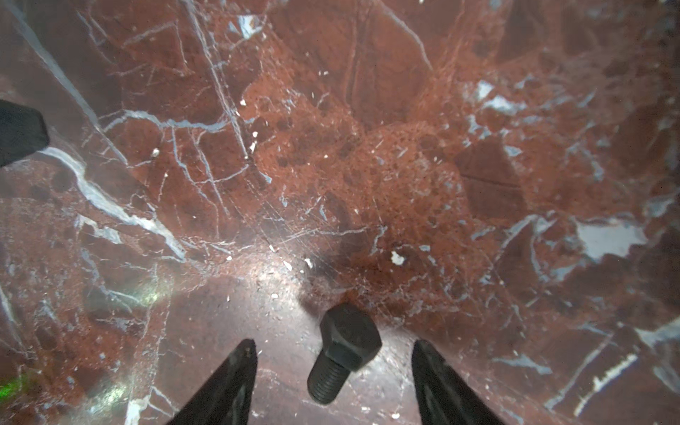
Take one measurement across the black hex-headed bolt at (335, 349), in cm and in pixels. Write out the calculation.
Actual size ≈ 4.0 cm
Endpoints: (308, 378), (369, 315)
Size in the image = √((369 - 308)² + (378 - 315)²) = 88 px
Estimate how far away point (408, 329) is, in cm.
11.1
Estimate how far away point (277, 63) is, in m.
0.11
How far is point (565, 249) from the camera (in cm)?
9.5
